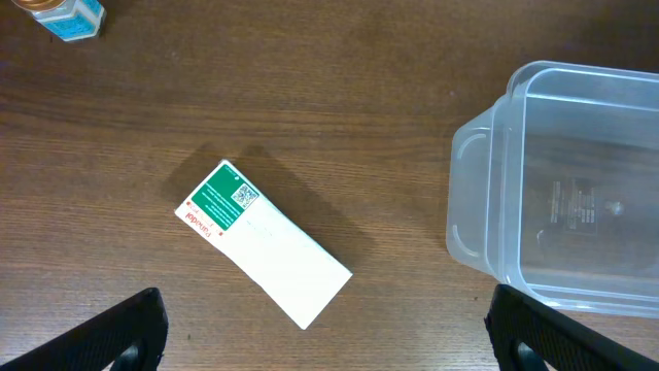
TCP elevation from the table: 166 millimetres.
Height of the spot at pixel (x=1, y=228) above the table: 0 millimetres.
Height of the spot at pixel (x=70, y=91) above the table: 0 millimetres.
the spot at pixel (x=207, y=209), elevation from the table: 30 millimetres.
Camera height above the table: 264 millimetres.
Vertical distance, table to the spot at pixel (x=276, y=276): 30 millimetres.
